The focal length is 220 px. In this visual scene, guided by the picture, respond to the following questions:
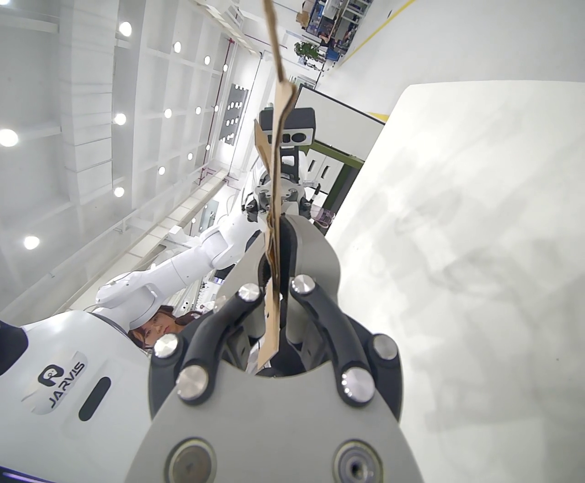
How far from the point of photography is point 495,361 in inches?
6.89

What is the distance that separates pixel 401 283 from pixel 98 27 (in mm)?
5852

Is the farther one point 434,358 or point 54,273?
point 54,273

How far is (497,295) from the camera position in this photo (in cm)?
19.4

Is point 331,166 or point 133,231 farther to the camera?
point 133,231

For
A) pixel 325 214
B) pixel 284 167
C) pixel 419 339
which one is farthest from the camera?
pixel 325 214

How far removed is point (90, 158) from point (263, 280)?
5.698 metres

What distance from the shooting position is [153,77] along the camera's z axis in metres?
4.572

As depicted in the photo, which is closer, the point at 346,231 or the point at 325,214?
the point at 346,231

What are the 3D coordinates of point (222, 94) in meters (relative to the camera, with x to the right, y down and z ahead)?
(-2.076, -4.267, 6.810)

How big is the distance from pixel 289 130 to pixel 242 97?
781.7 cm

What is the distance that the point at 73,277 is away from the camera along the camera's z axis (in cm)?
410.6

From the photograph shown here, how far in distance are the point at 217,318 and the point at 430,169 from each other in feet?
1.283

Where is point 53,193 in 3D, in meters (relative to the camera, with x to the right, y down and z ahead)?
(-4.221, -0.628, 3.616)

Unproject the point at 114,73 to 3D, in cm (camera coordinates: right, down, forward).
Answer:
(-352.0, -312.4, 410.3)

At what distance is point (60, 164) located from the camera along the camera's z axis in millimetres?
3642

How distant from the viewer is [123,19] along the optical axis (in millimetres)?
3686

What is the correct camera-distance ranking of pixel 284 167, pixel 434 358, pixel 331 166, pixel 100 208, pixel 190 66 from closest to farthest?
pixel 434 358 < pixel 284 167 < pixel 331 166 < pixel 100 208 < pixel 190 66

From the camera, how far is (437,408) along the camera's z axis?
0.208 metres

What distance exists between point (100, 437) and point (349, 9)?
639.3cm

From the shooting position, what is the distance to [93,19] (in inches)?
127.03

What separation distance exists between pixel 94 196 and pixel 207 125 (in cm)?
404.0

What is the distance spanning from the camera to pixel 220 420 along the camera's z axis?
0.051 m
